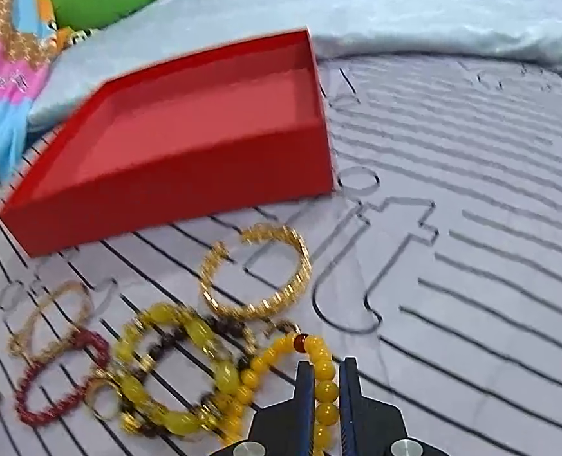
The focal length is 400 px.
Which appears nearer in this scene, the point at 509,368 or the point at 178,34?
the point at 509,368

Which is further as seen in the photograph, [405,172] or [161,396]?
[405,172]

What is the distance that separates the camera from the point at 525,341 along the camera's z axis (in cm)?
14.5

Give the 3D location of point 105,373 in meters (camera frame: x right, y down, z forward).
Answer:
(-0.090, 0.070, 0.178)

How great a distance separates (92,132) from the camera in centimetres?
38.8

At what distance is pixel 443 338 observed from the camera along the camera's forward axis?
158 millimetres

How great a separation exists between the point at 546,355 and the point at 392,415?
108mm

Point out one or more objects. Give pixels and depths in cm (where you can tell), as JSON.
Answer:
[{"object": "dark red bead bracelet", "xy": [59, 381]}, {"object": "amber bead bracelet", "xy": [320, 384]}, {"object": "empty red tray", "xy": [172, 204], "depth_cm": 24.4}, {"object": "studded gold bangle", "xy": [259, 275]}]

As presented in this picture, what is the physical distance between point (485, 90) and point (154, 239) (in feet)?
1.007

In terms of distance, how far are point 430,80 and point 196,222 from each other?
258 millimetres

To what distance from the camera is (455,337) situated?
0.514 ft

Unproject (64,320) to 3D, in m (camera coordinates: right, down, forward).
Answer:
(-0.137, 0.053, 0.219)

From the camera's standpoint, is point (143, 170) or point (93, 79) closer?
point (143, 170)

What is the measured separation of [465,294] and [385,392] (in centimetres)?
6.2

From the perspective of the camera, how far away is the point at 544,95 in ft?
1.002

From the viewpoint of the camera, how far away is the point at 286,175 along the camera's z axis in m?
0.232

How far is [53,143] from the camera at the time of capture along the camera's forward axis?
1.046ft

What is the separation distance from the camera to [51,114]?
18.85 inches
